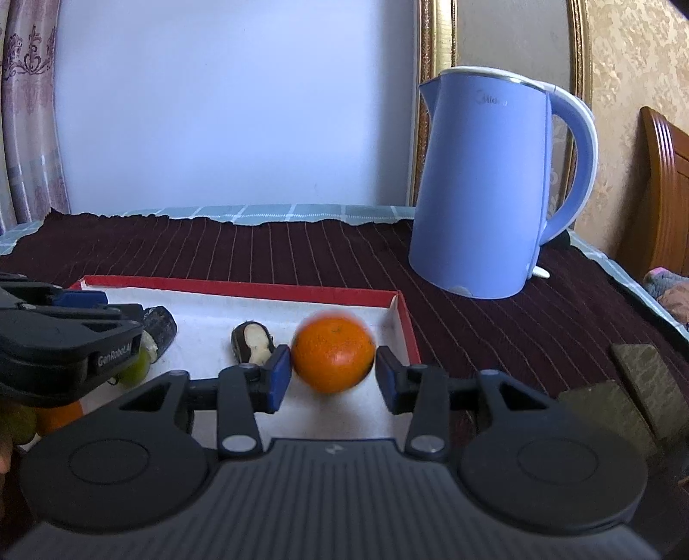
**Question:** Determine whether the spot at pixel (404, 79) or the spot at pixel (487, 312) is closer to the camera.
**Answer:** the spot at pixel (487, 312)

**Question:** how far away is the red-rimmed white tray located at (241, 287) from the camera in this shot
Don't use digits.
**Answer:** twenty-five centimetres

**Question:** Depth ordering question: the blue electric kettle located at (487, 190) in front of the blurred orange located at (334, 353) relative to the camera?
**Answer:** no

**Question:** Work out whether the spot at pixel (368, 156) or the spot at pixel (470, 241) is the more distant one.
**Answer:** the spot at pixel (368, 156)

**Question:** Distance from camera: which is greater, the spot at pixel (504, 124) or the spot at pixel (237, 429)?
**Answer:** the spot at pixel (504, 124)

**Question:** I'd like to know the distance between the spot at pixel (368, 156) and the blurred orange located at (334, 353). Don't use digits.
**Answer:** sixty-eight centimetres

